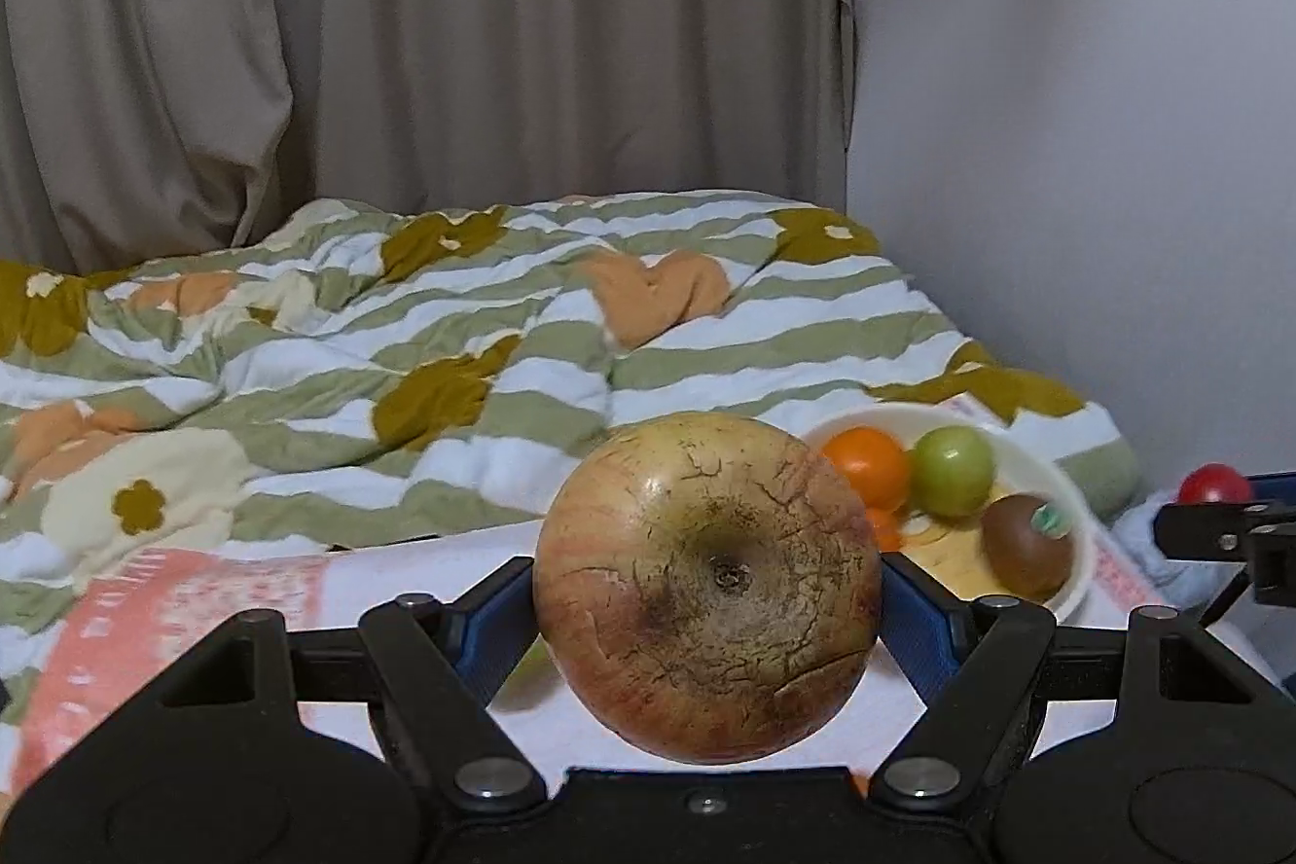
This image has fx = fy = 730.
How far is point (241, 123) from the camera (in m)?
1.013
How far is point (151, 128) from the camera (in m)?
0.977
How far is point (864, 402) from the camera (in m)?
0.763
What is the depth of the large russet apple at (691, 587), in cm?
13.3
